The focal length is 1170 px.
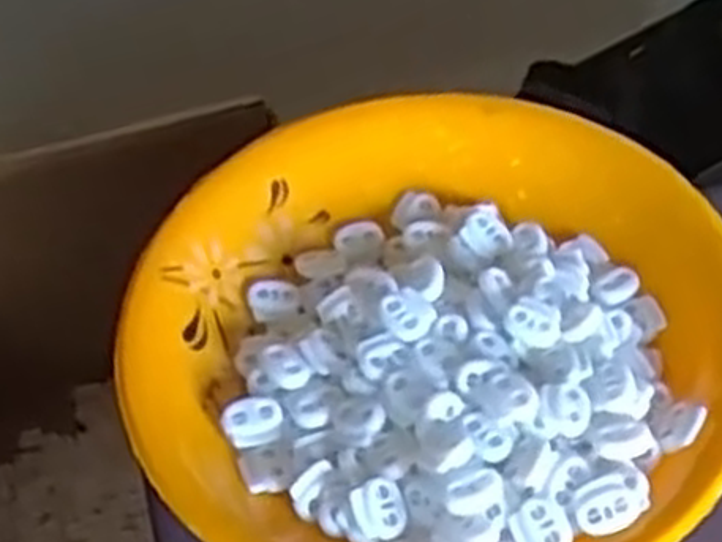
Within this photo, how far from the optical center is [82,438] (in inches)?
42.15

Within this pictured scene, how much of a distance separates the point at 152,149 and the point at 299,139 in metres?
0.43

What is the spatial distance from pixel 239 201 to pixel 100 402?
2.085 feet

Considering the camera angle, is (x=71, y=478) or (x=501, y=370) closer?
(x=501, y=370)

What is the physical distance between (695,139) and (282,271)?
1.449 ft

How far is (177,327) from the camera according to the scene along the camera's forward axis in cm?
47.2

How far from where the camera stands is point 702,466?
407mm

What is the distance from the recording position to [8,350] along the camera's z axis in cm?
111.8

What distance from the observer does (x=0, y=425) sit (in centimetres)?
113.1

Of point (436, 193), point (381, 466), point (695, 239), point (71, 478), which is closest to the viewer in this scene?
point (381, 466)

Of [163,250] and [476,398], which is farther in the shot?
[163,250]

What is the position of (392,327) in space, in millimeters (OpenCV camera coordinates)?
(12, 22, 458)

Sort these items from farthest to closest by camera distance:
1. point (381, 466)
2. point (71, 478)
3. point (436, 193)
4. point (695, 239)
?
point (71, 478)
point (436, 193)
point (695, 239)
point (381, 466)

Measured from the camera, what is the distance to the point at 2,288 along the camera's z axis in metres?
1.05

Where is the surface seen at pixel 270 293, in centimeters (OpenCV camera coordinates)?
(-3.8, 0.9, 49.8)

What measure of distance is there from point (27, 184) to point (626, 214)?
1.918 feet

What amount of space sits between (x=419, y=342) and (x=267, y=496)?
0.08m

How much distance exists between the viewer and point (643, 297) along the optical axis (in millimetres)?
484

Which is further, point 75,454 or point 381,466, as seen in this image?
point 75,454

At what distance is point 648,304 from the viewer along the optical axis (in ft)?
1.58

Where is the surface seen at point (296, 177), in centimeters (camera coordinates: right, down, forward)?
(-2.8, -4.1, 52.4)

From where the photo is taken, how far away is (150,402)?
0.44 metres

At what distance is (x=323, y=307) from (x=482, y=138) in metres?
0.12
